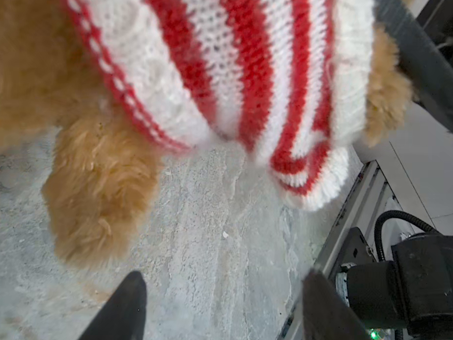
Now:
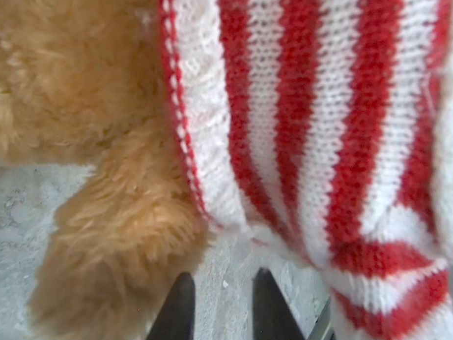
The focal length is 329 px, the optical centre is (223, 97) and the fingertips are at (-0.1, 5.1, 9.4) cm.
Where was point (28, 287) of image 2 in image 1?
[25, 249]
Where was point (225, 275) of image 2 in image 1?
[225, 227]
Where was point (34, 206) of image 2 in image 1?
[23, 170]
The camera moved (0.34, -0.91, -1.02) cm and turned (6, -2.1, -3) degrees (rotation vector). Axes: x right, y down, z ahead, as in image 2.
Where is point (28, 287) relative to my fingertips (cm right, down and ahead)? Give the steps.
In image 1: (25, 249)
Lens distortion: small
Corrected for the turn = (25, 249) rotated by (-6, 2.1, 3) degrees = (22, 278)
Disparity in y = 278 - 287 = -9 px, too small to triangulate
Depth ≈ 20.4 cm
Right of the camera ≈ -12.1 cm
Down from the camera ≈ 10.9 cm
Offset = (right, down, depth) - fingertips = (-12.1, 10.9, 20.4) - (-0.1, 5.1, 9.4) = (-12.0, 5.8, 11.0) cm
Between the fingers? no
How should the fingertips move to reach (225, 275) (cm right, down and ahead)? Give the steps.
In image 1: (225, 227)
Lens distortion: small
Corrected for the turn = (225, 227) rotated by (-6, 2.1, 3) degrees = (229, 269)
Disparity in y = 269 - 275 = -6 px, too small to triangulate
Depth ≈ 31.1 cm
Right of the camera ≈ 0.3 cm
Down from the camera ≈ 15.6 cm
Offset = (right, down, depth) - fingertips = (0.3, 15.6, 31.1) - (-0.1, 5.1, 9.4) = (0.4, 10.5, 21.7) cm
Between the fingers? no
